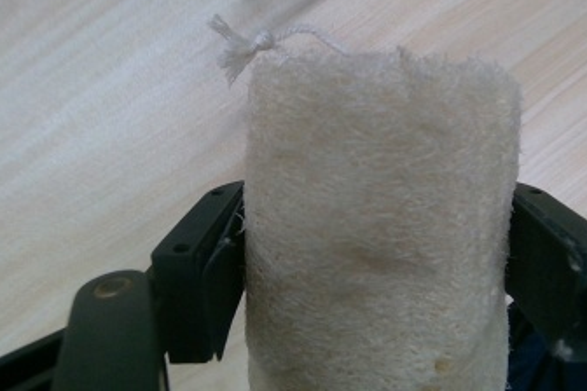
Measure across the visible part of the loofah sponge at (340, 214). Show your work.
Physical size: about 5.5 cm
Opposite edges: (247, 214), (509, 214)
Apparent size = 509 - 247 = 262 px
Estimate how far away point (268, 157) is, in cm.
7.3
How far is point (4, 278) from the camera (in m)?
0.151
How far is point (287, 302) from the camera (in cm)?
7.6
